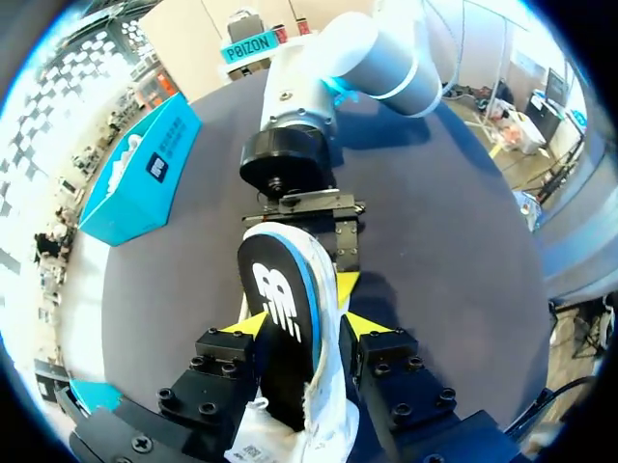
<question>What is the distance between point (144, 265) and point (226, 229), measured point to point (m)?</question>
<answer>0.227</answer>
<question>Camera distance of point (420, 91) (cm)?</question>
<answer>17.6</answer>
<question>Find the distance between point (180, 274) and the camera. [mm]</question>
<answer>288</answer>
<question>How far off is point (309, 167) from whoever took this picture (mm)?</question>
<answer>157</answer>
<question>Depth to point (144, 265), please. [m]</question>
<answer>0.322</answer>
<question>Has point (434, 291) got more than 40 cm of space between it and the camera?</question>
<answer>no</answer>
